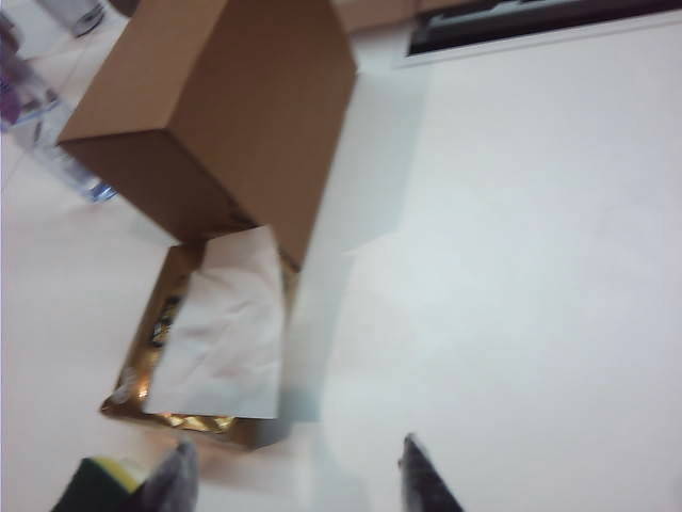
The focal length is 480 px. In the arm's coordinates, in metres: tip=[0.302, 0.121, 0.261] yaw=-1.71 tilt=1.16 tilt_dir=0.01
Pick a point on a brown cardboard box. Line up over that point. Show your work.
Brown cardboard box: at (209, 116)
Spot straight below the gripper: below the image
Gap right in the image ~ -0.107 m
Gap up in the image ~ 0.209 m
Image right, in the arm's axes = (cos(yaw), sin(yaw)) = (cos(-1.71), sin(-1.71)) = (-0.139, -0.990)
Image up, in the arm's axes = (-sin(yaw), cos(yaw)) = (0.990, -0.139)
Move = gap right * image right + gap up * image up = -0.107 * (-0.139, -0.990) + 0.209 * (0.990, -0.139) = (0.222, 0.077) m
Target = tip + move = (0.302, 0.121) + (0.222, 0.077) = (0.524, 0.198) m
Length of the move = sqrt(0.222**2 + 0.077**2) = 0.235 m
Lined up before moving (within 0.02 m)? 0.235 >= 0.02, so no
